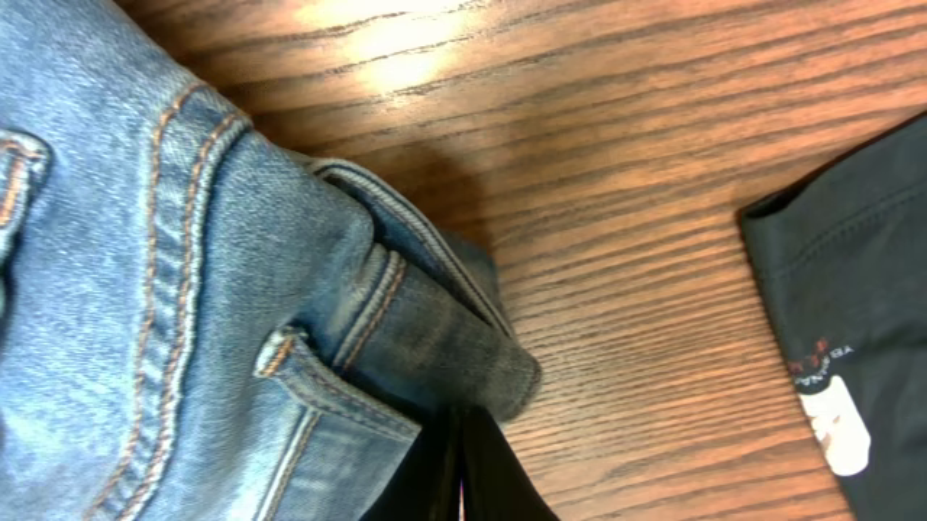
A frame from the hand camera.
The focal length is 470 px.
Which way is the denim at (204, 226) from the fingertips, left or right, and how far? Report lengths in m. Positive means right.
-0.049
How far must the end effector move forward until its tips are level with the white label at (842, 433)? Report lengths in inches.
1.7
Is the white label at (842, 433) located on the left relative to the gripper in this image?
Nope.
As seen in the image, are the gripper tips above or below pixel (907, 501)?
Above.
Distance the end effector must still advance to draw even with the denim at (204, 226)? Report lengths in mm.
12
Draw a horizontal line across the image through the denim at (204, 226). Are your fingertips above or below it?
Below.
